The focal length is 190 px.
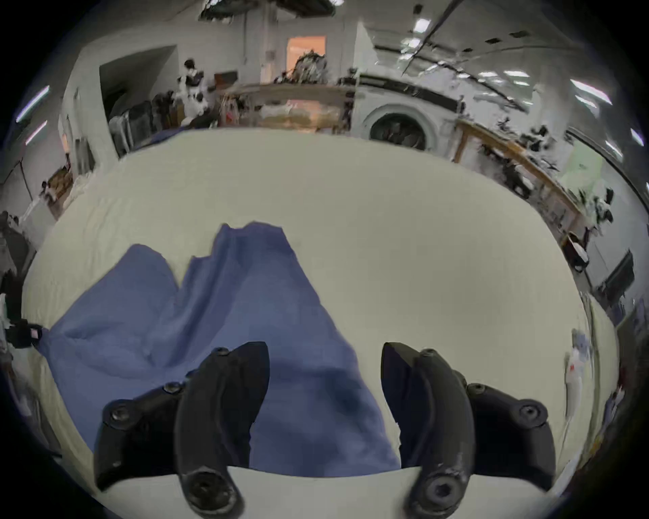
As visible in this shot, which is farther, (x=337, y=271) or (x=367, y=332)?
(x=337, y=271)

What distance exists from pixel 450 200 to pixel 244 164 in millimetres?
479

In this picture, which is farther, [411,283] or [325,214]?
[325,214]

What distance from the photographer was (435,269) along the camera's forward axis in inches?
9.25

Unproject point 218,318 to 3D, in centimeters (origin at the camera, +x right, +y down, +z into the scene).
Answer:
(-11.1, 6.1, 17.6)

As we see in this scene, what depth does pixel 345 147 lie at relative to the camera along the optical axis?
49.9cm

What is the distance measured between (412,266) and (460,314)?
89 mm

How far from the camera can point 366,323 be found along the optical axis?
0.610 feet

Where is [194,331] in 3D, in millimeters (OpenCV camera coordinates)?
(-136, 75, 163)

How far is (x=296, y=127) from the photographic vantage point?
1.123 metres

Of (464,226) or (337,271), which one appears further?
(464,226)

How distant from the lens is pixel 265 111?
1344 millimetres

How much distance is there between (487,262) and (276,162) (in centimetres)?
47.8

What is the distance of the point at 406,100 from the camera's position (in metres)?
0.736

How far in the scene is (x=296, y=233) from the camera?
25.8 cm

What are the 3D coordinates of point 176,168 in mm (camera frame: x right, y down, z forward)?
(-410, -253, 390)

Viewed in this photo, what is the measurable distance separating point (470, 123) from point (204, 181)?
1.311 m

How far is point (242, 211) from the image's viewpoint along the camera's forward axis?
0.927 ft

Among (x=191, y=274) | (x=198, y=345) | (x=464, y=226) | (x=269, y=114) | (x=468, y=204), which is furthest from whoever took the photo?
(x=269, y=114)

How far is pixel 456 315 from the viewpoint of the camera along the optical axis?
192 millimetres

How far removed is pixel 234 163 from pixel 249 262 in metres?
0.324

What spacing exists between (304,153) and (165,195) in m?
0.350

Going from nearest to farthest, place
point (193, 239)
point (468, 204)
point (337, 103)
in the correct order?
point (193, 239), point (468, 204), point (337, 103)
